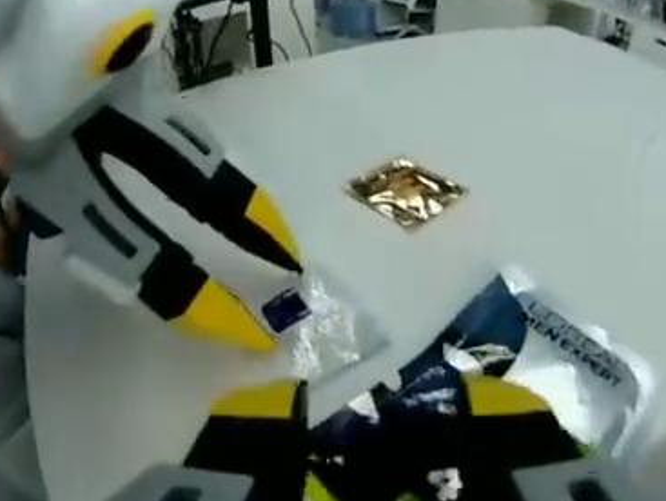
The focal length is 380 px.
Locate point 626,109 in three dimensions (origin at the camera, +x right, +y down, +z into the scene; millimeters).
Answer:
(386, -179, 367)

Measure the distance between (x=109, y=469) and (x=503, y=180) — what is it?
0.311m

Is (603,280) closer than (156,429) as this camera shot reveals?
No

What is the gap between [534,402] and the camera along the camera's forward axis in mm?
79

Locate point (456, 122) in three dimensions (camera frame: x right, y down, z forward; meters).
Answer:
(0.117, -0.122, 0.336)

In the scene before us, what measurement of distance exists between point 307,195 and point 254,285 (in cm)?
8.6

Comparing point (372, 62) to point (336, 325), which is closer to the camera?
point (336, 325)

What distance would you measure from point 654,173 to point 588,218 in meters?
0.137

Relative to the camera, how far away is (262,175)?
0.947 feet

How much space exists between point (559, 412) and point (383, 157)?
0.227 metres

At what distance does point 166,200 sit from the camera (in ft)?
0.897

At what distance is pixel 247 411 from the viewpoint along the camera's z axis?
8.9cm

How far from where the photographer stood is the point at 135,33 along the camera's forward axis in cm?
9.2

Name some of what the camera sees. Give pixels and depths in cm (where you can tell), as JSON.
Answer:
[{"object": "gold sachet", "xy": [407, 191], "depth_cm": 26.2}, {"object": "clear sachet", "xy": [313, 322]}]

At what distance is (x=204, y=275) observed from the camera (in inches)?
5.85

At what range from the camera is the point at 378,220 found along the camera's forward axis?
0.242 m

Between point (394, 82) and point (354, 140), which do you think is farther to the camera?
point (394, 82)

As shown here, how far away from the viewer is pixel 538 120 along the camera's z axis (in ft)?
1.107
